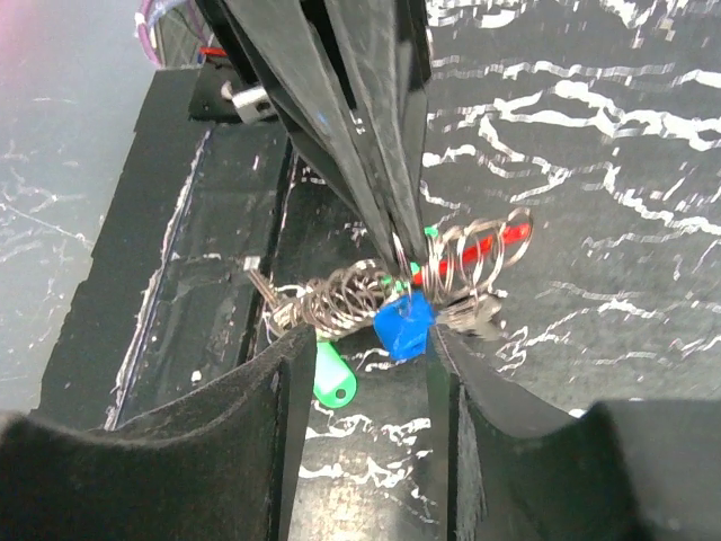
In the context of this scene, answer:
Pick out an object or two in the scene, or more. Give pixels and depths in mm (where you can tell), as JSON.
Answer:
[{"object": "blue-headed key", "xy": [402, 327], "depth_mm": 157}, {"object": "keyring", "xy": [457, 257]}]

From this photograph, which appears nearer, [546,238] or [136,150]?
[546,238]

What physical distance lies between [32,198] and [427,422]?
12.73 inches

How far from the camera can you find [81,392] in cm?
28.9

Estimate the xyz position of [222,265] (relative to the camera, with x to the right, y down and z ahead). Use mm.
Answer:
(-86, -3, 313)

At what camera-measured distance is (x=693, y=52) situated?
31.6 cm

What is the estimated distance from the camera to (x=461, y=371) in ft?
0.322

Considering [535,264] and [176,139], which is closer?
[535,264]

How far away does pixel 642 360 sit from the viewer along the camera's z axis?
9.35 inches

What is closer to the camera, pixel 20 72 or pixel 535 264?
pixel 535 264

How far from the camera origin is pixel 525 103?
1.061 ft

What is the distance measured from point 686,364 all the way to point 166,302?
294 mm

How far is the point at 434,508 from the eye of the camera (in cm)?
22.7

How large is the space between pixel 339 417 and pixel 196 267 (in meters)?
0.136

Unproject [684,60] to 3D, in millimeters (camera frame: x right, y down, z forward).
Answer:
(219, -142, 314)

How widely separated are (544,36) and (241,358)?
306 mm

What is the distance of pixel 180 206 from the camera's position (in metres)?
0.336

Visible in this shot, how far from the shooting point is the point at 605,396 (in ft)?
0.766
